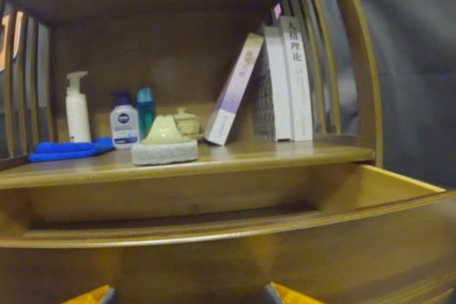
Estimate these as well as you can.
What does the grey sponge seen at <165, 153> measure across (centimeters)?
About 6.2 cm
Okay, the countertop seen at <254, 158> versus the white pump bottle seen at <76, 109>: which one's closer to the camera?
The countertop
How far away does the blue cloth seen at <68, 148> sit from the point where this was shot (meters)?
About 0.506 m
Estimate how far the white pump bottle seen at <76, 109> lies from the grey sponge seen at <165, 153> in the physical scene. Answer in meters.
About 0.346 m
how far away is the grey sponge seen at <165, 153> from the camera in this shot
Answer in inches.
About 12.2 in
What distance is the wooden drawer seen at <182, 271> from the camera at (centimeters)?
About 13.7 cm
